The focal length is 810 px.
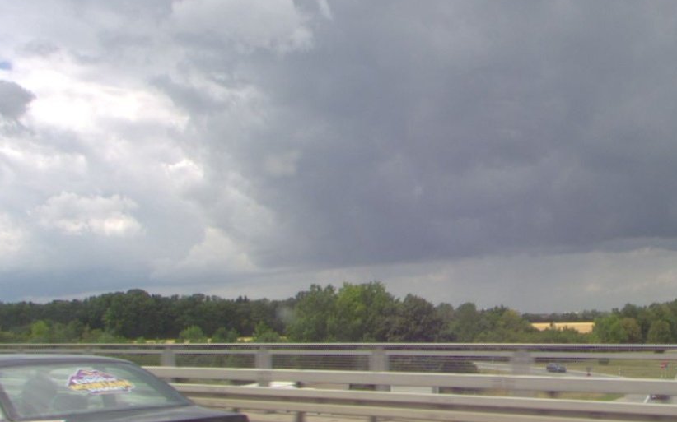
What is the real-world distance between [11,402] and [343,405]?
5834 mm

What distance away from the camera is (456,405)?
944 centimetres

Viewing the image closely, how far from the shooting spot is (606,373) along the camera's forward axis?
30.9ft

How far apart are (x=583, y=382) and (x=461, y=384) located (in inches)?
64.7

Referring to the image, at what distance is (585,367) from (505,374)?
1.17 metres

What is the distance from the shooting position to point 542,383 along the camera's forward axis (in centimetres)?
886

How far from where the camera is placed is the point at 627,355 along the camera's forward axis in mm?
9290

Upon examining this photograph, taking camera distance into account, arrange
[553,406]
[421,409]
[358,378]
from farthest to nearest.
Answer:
[358,378], [421,409], [553,406]

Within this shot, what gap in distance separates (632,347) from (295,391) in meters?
4.58

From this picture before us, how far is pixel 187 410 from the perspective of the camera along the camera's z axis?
4.97 metres

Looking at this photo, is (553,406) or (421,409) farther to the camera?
(421,409)

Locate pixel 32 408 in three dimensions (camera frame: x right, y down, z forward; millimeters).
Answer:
(-1873, 1194, 5293)

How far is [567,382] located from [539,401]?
40 cm

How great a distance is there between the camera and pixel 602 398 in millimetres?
9297

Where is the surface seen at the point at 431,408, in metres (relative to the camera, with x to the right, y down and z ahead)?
(1.12, 2.30, 9.60)

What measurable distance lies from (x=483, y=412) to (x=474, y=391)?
1.55m

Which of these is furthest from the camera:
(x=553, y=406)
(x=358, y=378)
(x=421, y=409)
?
(x=358, y=378)

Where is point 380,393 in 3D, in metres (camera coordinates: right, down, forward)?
(0.52, 2.22, 10.11)

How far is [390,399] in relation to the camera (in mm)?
10011

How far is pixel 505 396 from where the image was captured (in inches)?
410

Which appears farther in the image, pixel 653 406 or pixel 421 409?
pixel 421 409

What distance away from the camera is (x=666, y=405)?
7997 millimetres
